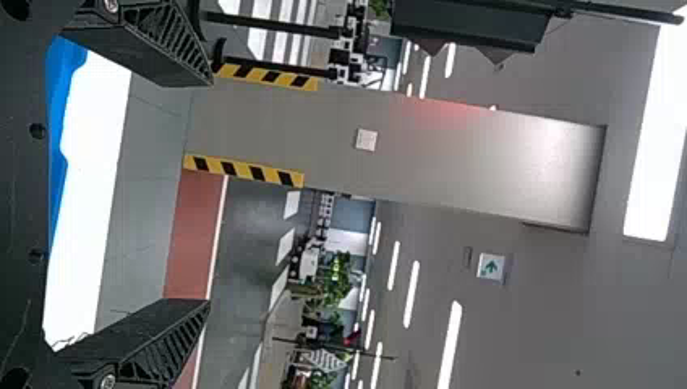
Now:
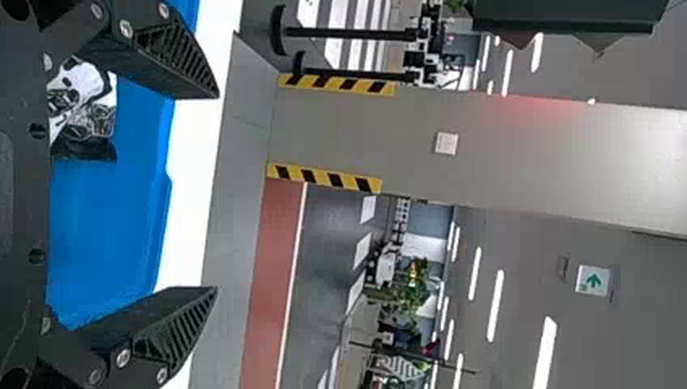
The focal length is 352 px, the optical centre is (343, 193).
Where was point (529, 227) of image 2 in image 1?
[440, 221]
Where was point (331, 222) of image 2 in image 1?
[253, 218]
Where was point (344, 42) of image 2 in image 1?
[268, 34]
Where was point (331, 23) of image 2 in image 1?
[254, 13]
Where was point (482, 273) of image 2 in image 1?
[400, 264]
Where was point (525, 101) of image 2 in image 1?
[439, 104]
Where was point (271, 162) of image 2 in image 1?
[188, 153]
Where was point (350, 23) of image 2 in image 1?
[275, 15]
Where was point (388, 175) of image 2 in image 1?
[311, 169]
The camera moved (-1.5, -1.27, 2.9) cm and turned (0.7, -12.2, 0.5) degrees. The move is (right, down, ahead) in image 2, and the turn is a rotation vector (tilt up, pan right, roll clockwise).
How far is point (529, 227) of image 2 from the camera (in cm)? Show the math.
Match in image 1: (440, 221)
Lens distortion: small
Corrected for the turn = (440, 221) rotated by (-0.7, 12.2, -0.5) degrees = (528, 227)
Parallax in x = 528 - 529 = -1 px, too small to triangulate
Depth by eye ≈ 517.6 cm
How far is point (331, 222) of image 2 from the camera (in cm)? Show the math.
Match in image 1: (253, 218)
Lens distortion: small
Corrected for the turn = (253, 218) rotated by (-0.7, 12.2, -0.5) degrees = (330, 222)
Parallax in x = 330 - 331 = -1 px, too small to triangulate
Depth by eye ≈ 469.3 cm
